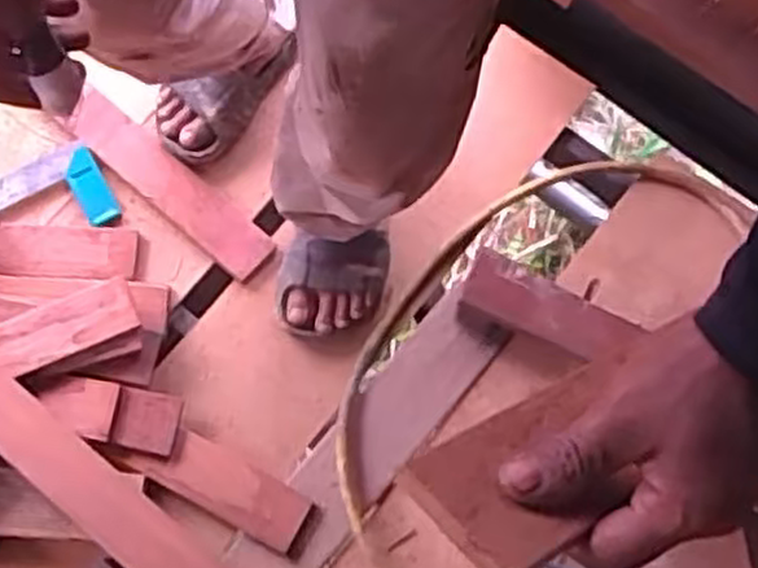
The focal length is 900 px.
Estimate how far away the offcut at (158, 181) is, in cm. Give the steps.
Edges: (80, 100), (262, 267)
True size ≈ 31.0 cm
Size in the image = sqrt((262 - 80)^2 + (267 - 100)^2) = 247 px
Distance = focal length * true size / size in the image = 900 * 31.0 / 247 = 113.0 cm
